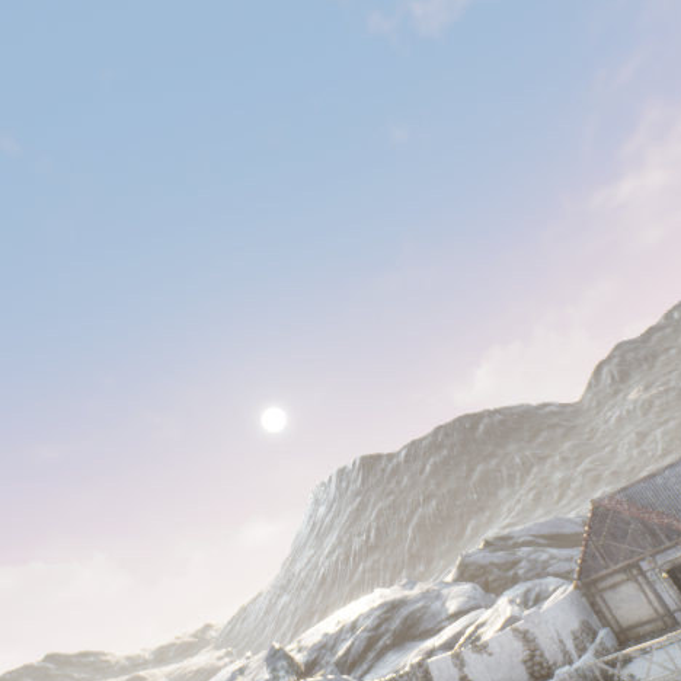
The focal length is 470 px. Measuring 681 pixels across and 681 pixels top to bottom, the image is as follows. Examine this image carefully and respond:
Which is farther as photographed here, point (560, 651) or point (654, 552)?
point (654, 552)

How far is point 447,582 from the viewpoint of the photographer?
120 ft

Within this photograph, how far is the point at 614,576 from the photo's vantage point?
21.8m

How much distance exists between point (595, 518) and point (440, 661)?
10.1m

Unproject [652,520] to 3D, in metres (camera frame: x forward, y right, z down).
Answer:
(20.74, 14.26, 8.27)

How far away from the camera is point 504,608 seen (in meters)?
25.4

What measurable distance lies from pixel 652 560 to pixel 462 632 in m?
12.4

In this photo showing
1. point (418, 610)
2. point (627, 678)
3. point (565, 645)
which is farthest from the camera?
point (418, 610)

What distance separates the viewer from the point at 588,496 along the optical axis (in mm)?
76058

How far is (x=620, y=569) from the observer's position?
21675 mm

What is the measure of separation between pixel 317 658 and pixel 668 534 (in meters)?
23.2

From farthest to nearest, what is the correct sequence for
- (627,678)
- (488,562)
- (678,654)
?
(488,562) > (678,654) > (627,678)

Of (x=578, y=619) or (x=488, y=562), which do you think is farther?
(x=488, y=562)

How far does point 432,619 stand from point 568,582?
400 inches

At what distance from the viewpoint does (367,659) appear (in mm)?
28602

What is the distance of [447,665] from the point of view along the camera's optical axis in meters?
20.6

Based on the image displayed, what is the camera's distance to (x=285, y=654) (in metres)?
28.8

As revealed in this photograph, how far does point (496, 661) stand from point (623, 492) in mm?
14227

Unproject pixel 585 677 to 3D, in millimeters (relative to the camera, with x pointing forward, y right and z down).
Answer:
(17785, 9651, 13281)

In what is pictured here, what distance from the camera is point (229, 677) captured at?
91.6ft

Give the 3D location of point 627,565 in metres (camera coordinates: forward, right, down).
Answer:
(21.55, 13.66, 10.74)

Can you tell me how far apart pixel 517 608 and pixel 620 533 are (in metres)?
7.13

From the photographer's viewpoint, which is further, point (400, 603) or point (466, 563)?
point (466, 563)
